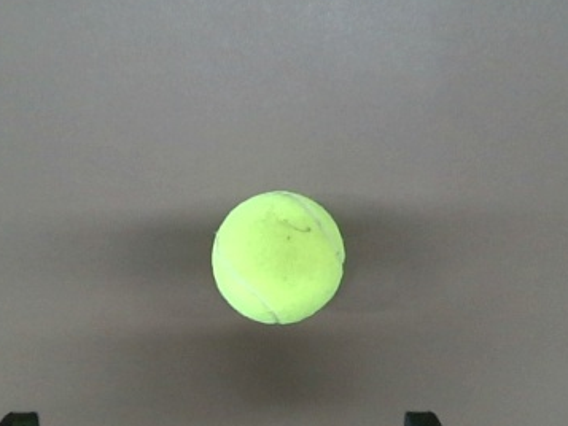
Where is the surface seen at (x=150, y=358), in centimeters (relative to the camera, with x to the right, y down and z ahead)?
(-7.6, 8.3, 35.2)

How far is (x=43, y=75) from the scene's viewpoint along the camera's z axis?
1.055ft

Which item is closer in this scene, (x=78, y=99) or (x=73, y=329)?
(x=78, y=99)

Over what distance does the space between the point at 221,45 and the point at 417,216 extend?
0.457ft

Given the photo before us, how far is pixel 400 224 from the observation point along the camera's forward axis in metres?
0.338

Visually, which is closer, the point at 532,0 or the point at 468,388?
the point at 532,0

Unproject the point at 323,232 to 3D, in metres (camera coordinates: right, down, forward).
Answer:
(0.019, 0.009, 0.301)

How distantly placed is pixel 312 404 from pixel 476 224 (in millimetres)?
137

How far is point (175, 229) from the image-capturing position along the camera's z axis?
1.109 ft

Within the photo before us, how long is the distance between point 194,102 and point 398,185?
0.118 meters

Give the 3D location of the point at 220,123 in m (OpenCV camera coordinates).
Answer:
(-0.034, -0.048, 0.327)

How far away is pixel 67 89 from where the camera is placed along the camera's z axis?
0.323 metres

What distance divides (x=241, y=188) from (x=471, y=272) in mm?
135

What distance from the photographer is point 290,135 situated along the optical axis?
329mm

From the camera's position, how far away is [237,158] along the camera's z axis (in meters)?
0.331

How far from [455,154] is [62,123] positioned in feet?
0.694

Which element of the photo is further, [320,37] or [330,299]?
[330,299]

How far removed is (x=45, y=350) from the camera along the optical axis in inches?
13.81

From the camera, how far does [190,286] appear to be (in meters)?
0.344

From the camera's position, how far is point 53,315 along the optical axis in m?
0.347

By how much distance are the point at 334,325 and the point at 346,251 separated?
4.2cm
